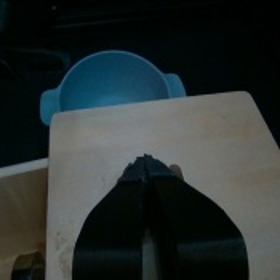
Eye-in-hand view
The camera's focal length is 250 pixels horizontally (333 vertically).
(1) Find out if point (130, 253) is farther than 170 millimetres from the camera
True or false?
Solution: False
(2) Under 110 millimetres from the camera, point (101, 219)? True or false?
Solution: True
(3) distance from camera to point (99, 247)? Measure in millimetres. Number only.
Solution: 72
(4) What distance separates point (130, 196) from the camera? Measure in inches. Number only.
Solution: 4.0
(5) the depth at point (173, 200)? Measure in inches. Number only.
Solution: 3.8
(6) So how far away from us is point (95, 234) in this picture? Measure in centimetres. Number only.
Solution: 7.7
